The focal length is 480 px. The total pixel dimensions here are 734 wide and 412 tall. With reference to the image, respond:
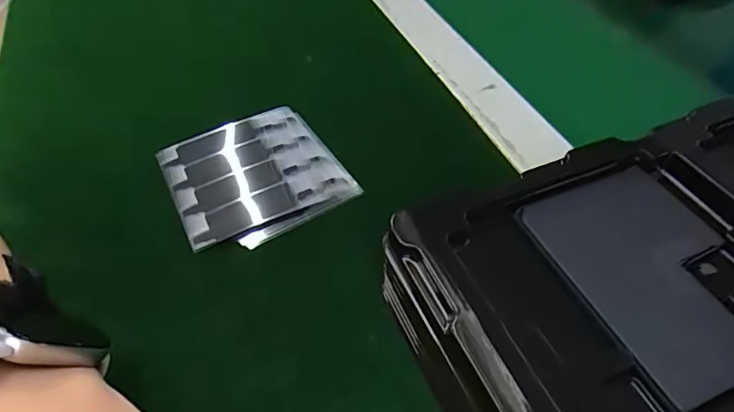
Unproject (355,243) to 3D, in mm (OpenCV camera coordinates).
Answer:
(-6, 20, 255)

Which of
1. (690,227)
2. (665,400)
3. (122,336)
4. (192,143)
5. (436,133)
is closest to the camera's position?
(665,400)

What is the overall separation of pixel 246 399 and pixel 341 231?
9.7 cm

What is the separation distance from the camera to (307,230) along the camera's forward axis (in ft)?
0.874

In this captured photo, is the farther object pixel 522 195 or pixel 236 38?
pixel 236 38

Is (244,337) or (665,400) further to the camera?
(244,337)

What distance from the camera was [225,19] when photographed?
818 mm

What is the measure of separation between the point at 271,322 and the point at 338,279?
0.039 metres

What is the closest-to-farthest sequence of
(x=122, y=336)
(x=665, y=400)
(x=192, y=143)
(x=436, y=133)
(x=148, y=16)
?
1. (x=665, y=400)
2. (x=122, y=336)
3. (x=192, y=143)
4. (x=436, y=133)
5. (x=148, y=16)

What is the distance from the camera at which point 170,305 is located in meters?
0.237

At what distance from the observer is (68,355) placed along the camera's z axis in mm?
169

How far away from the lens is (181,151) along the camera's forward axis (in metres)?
0.301

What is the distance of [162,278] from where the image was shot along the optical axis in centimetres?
24.6

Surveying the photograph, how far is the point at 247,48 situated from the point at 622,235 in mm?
842

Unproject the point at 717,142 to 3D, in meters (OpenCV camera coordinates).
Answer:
(0.184, -0.033, 0.255)

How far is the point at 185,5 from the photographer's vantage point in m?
0.768

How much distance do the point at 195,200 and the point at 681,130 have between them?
0.844 ft

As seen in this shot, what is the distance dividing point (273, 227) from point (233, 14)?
65.9cm

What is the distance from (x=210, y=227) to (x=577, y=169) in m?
0.188

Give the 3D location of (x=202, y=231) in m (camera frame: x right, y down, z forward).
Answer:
(-0.089, 0.014, 0.259)

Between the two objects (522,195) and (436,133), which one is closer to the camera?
(522,195)

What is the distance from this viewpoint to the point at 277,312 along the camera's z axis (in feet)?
0.782

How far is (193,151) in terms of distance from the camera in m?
0.302
